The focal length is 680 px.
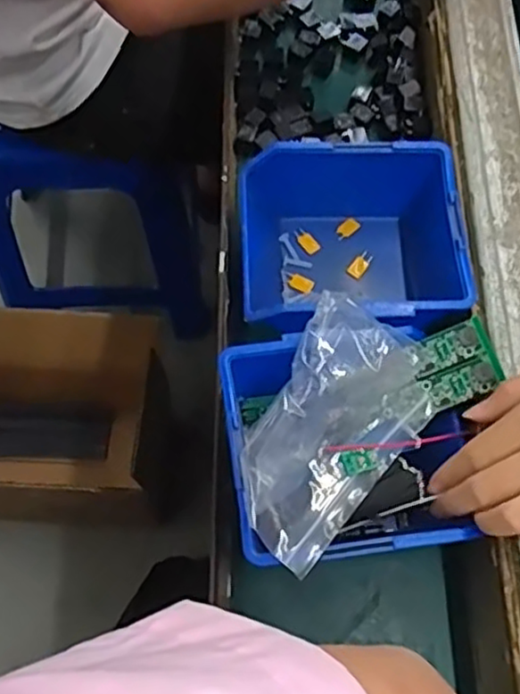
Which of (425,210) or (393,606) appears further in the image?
(425,210)

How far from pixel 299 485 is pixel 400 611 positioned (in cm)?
10.6

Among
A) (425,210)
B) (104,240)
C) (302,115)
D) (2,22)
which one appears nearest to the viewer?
(425,210)

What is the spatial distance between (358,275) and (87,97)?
0.385 metres

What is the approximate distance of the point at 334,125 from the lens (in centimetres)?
50.6

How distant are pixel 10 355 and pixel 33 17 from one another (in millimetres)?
485

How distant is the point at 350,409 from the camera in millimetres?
385

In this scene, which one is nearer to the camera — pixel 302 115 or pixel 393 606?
pixel 393 606

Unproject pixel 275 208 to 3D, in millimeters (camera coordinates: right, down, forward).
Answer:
(10, -96, 472)

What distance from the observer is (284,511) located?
0.350 metres

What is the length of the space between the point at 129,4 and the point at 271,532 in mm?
348

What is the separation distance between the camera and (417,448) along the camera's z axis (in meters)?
0.390

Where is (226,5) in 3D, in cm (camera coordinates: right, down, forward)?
(-2.4, -23.4, 47.5)

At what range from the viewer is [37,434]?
1082mm

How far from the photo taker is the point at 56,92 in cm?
67.7

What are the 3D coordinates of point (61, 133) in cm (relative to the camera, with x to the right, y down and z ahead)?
(-21.4, -22.9, 73.1)

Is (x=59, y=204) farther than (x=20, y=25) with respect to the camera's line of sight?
Yes

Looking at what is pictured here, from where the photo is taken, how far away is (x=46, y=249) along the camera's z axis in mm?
1182

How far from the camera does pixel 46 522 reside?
0.992m

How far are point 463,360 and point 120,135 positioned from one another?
50.2 centimetres

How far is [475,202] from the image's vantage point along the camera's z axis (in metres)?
0.427

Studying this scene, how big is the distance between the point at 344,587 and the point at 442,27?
38.6 cm

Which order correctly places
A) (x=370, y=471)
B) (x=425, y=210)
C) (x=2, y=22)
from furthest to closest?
(x=2, y=22) > (x=425, y=210) > (x=370, y=471)
